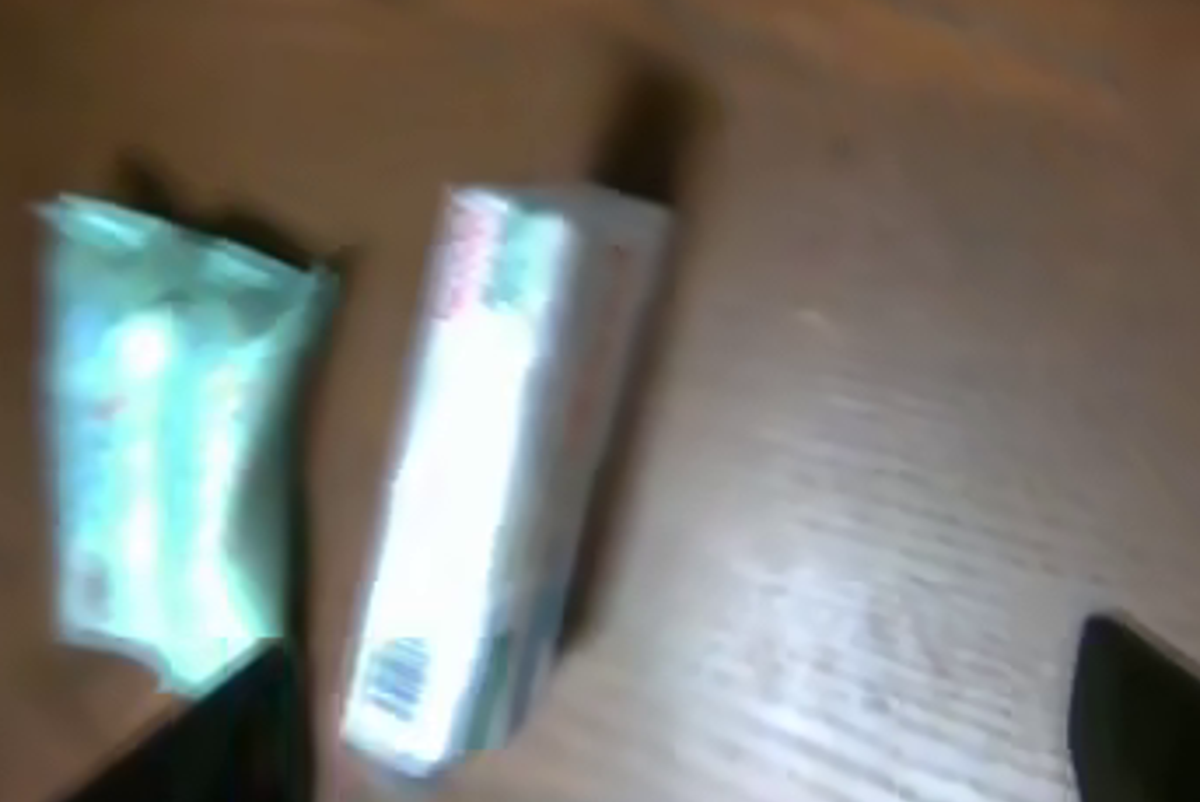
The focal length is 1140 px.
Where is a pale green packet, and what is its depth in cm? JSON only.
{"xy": [180, 313], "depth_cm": 27.1}
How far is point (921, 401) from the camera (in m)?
0.232
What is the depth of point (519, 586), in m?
0.238
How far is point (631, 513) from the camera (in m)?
0.261
